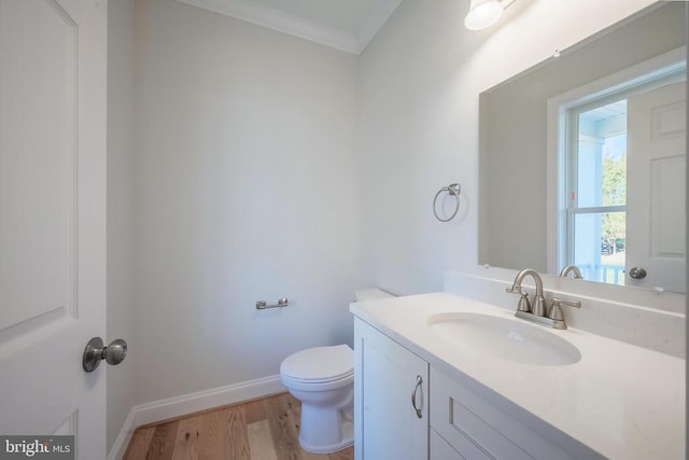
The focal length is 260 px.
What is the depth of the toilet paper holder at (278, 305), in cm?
185.9
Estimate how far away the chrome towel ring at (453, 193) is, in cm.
127.1
